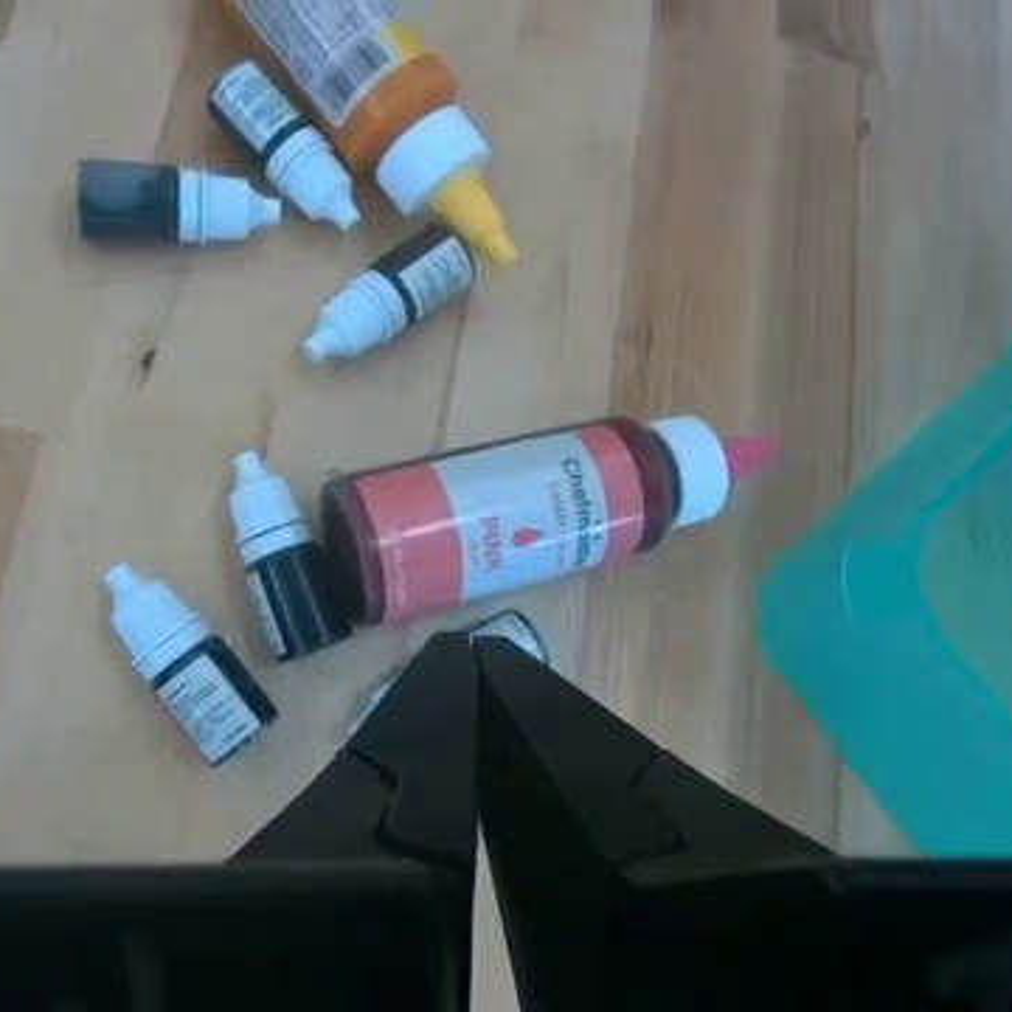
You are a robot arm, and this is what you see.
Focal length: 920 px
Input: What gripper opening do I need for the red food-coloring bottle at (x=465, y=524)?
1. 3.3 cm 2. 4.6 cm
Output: 1
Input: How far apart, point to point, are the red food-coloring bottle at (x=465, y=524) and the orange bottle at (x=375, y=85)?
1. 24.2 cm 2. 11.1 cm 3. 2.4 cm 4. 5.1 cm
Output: 2
